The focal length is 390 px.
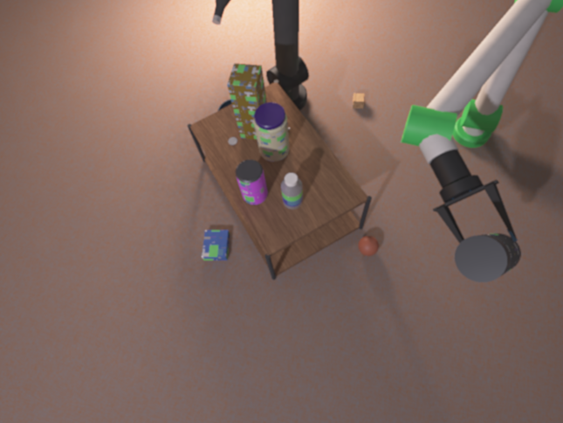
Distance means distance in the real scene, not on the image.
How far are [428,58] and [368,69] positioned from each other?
0.707ft

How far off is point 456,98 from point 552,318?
0.638m

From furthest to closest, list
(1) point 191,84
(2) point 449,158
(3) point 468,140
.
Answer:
1. (1) point 191,84
2. (3) point 468,140
3. (2) point 449,158

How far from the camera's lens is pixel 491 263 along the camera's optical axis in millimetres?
644

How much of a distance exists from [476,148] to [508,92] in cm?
26.3

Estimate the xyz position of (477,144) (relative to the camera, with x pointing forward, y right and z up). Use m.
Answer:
(1.255, 0.607, 0.208)

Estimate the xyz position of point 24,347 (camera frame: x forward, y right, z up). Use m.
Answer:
(1.089, -0.738, -0.389)

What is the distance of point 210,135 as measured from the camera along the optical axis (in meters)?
1.130

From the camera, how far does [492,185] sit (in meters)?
0.762

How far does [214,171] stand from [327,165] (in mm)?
411

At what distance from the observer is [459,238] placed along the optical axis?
0.802 metres

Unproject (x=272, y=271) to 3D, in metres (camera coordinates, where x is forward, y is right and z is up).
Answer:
(1.057, -0.025, -0.161)

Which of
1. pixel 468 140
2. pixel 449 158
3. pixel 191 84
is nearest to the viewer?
pixel 449 158

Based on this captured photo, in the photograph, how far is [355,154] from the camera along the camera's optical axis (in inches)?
50.91

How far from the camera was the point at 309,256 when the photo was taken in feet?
3.762

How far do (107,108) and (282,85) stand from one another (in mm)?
692

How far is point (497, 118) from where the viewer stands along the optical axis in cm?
116.7

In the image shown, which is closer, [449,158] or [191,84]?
[449,158]

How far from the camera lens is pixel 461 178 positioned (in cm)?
78.2

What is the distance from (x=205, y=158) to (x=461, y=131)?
82.4 cm

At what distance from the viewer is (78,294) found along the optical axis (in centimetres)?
114.6

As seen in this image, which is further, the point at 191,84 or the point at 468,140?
the point at 191,84
